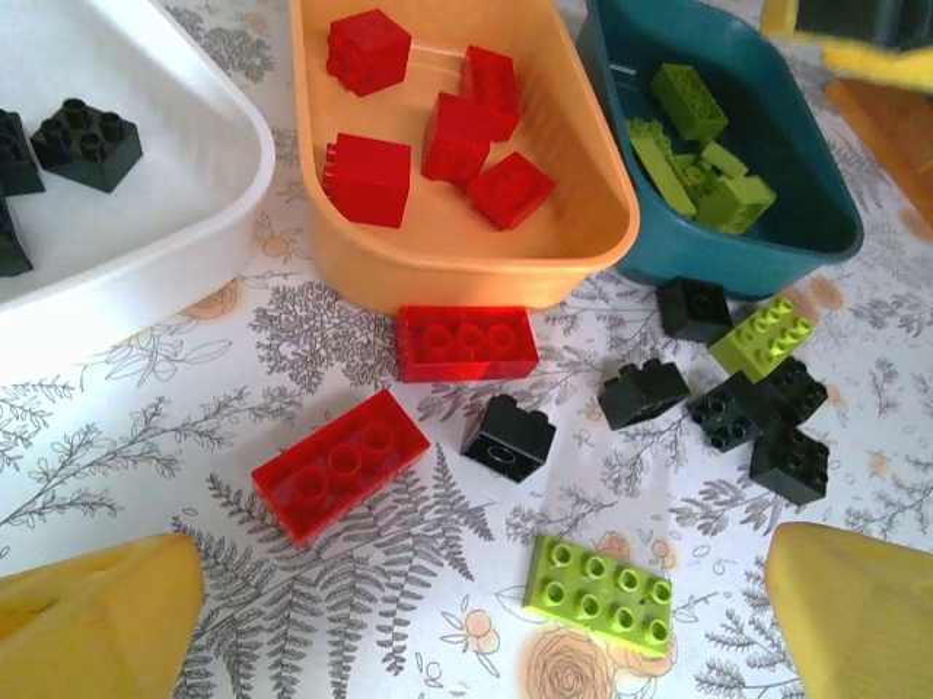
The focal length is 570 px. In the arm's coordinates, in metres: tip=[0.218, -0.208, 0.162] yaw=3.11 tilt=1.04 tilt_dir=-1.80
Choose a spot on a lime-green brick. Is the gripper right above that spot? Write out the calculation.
Lime-green brick: pixel (580, 589)
Spot straight below the gripper: (356, 640)
Offset right in the picture ~ 0.090 m
Offset up in the picture ~ 0.021 m
Picture right, in the arm's axes = (cos(yaw), sin(yaw)) = (cos(3.11), sin(3.11)) = (-1.000, 0.032)
Picture up, in the arm's axes = (-sin(yaw), cos(yaw)) = (-0.032, -1.000)
Move = offset right * picture right + offset up * picture up = 0.090 * (-1.000, 0.032) + 0.021 * (-0.032, -1.000) = (-0.091, -0.018) m
Goal = tip + move = (0.218, -0.208) + (-0.091, -0.018) = (0.127, -0.226) m
Distance to move = sqrt((-0.091)**2 + (-0.018)**2) = 0.093 m
Lined up (within 0.02 m)? 0.093 >= 0.02, so no
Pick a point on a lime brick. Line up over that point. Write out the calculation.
Lime brick: pixel (678, 88)
Spot straight below the gripper: (356, 640)
Offset right in the picture ~ 0.202 m
Offset up in the picture ~ 0.382 m
Picture right, in the arm's axes = (cos(yaw), sin(yaw)) = (cos(3.11), sin(3.11)) = (-1.000, 0.032)
Picture up, in the arm's axes = (-sin(yaw), cos(yaw)) = (-0.032, -1.000)
Move = offset right * picture right + offset up * picture up = 0.202 * (-1.000, 0.032) + 0.382 * (-0.032, -1.000) = (-0.214, -0.376) m
Goal = tip + move = (0.218, -0.208) + (-0.214, -0.376) = (0.004, -0.584) m
Distance to move = sqrt((-0.214)**2 + (-0.376)**2) = 0.433 m
Lined up to begin with (within 0.02 m)? 0.433 >= 0.02, so no
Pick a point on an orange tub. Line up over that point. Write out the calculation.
Orange tub: pixel (561, 130)
Spot straight below the gripper: (356, 640)
Offset right in the picture ~ 0.087 m
Offset up in the picture ~ 0.271 m
Picture right, in the arm's axes = (cos(yaw), sin(yaw)) = (cos(3.11), sin(3.11)) = (-1.000, 0.032)
Picture up, in the arm's axes = (-sin(yaw), cos(yaw)) = (-0.032, -1.000)
Move = offset right * picture right + offset up * picture up = 0.087 * (-1.000, 0.032) + 0.271 * (-0.032, -1.000) = (-0.096, -0.268) m
Goal = tip + move = (0.218, -0.208) + (-0.096, -0.268) = (0.122, -0.476) m
Distance to move = sqrt((-0.096)**2 + (-0.268)**2) = 0.285 m
Lined up to begin with (within 0.02 m)? 0.285 >= 0.02, so no
